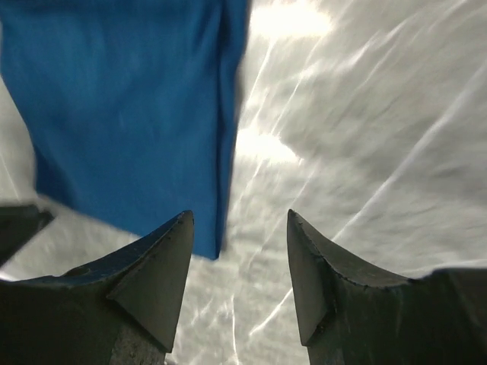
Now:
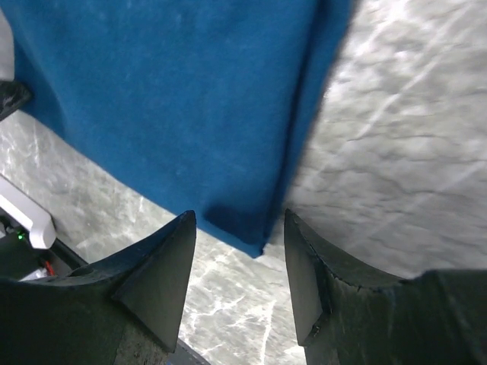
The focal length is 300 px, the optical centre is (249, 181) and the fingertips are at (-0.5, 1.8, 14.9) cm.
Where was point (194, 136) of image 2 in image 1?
[166, 190]
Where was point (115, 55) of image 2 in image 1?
[112, 149]
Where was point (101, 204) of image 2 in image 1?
[95, 255]
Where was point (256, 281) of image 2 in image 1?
[218, 282]
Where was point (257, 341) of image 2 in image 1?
[228, 333]
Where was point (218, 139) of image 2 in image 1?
[181, 189]
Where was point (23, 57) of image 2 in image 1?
[43, 163]
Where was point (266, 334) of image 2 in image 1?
[233, 325]
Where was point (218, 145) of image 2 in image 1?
[181, 193]
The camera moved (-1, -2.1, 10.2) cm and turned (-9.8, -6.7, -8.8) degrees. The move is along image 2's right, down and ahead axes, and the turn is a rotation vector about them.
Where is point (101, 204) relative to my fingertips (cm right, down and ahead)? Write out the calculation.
Match in image 1: (95, 255)
Lens distortion: small
Without the rotation = (95, 255) rotated by (9.8, 6.7, 8.8) degrees = (135, 180)
Parallax in x = 135 - 101 = 34 px
Pixels from centre = 135 - 249 = -114 px
Depth = (focal length * move right - pixels from centre * move ahead) / parallax = (300 * (-1) - (-114) * 10.2) / 34 = (-300 - (-1162.8)) / 34 = 862.8 / 34 = 25.4 cm
Right of the camera = (x - centre x) * depth / focal length = (101 - 249) * 25.4 / 300 = -12.5 cm
Down from the camera = (y - centre y) * depth / focal length = (204 - 181) * 25.4 / 300 = 1.9 cm
Offset = (right, down, depth) - fingertips = (-12.5, 1.9, 25.4) - (-0.5, 1.8, 14.9) = (-12.0, 0.1, 10.5) cm
Between the fingers? no
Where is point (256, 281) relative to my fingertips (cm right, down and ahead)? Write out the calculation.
Match in image 1: (218, 282)
Lens distortion: small
Without the rotation = (218, 282) rotated by (9.8, 6.7, 8.8) degrees = (243, 224)
Parallax in y = 224 - 281 = -57 px
Pixels from centre = 224 - 181 = 43 px
Depth = (focal length * move down - pixels from centre * move ahead) / parallax = (300 * (-2.1) - 43 * 10.2) / (-57) = (-630 - 438.6) / (-57) = -1068.6 / (-57) = 18.7 cm
Right of the camera = (x - centre x) * depth / focal length = (256 - 249) * 18.7 / 300 = 0.4 cm
Down from the camera = (y - centre y) * depth / focal length = (281 - 181) * 18.7 / 300 = 6.2 cm
Offset = (right, down, depth) - fingertips = (0.4, 6.2, 18.7) - (-0.5, 1.8, 14.9) = (0.9, 4.4, 3.8) cm
Between the fingers? no
